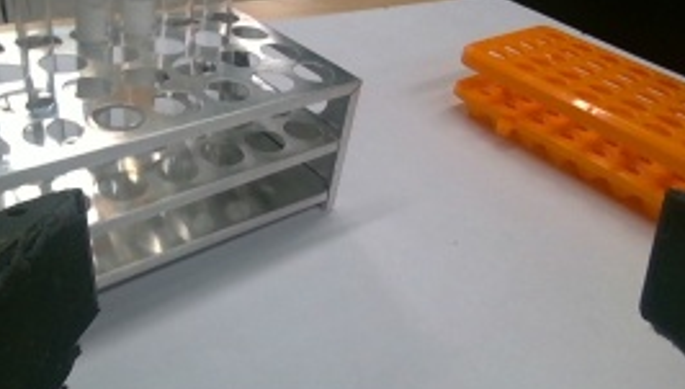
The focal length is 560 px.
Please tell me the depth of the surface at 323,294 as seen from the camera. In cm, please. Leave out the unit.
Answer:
24.6
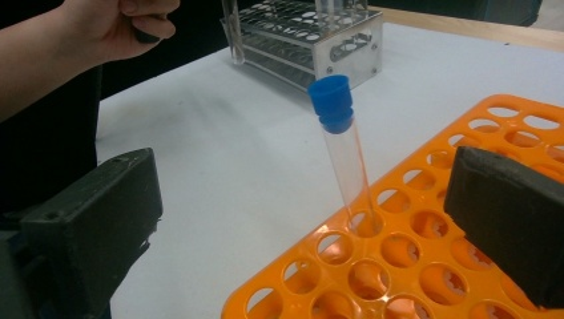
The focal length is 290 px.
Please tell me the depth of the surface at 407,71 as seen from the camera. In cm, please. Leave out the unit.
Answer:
35.8
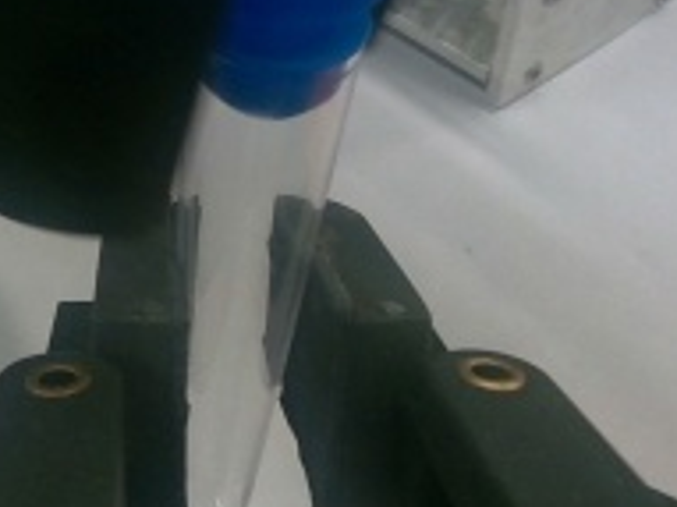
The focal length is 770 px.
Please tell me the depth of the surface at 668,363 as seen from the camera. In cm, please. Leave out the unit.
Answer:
22.1
